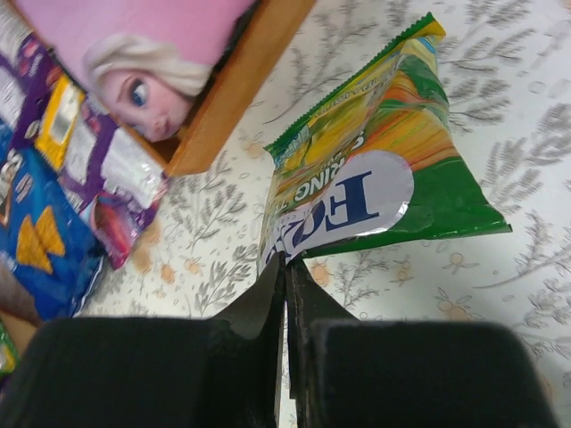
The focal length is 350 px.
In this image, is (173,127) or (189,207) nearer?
(173,127)

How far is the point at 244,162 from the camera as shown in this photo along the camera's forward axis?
304 mm

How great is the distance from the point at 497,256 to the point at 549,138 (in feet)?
0.262

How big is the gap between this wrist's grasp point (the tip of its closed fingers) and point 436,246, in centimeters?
14.6

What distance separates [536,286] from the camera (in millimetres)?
227

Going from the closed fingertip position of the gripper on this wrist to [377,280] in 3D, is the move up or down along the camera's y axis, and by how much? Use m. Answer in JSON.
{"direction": "down", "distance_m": 0.030}

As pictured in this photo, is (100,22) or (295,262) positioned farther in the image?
(100,22)

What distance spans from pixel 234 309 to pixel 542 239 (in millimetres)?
222

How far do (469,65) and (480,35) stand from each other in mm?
18

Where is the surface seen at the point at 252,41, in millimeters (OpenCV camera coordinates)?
(-24, -118, 232)

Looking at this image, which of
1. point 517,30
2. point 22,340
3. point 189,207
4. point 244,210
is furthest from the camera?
point 22,340

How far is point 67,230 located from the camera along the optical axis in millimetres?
407

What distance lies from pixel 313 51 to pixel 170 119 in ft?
0.386

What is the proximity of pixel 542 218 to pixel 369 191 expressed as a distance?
6.60 inches

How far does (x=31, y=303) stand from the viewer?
487mm

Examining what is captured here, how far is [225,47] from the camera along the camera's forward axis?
8.50 inches

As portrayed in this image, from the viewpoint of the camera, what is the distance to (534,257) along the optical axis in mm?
225

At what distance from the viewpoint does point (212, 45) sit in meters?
0.209

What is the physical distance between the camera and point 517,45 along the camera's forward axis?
0.208 meters

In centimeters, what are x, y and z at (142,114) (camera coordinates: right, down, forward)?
(-10.5, -7.5, 25.0)

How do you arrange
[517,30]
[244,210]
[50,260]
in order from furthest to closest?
1. [50,260]
2. [244,210]
3. [517,30]

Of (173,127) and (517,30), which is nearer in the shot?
(517,30)

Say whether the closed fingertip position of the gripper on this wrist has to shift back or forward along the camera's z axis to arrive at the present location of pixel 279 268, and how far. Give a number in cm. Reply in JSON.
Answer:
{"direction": "back", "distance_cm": 2.9}

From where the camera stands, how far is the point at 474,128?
0.225m

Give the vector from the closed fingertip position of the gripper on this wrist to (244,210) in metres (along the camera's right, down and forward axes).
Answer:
(-0.038, -0.025, 0.164)

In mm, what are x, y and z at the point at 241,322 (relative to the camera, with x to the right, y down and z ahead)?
(-10, 23, 75)

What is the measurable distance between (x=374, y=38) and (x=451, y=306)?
198 millimetres
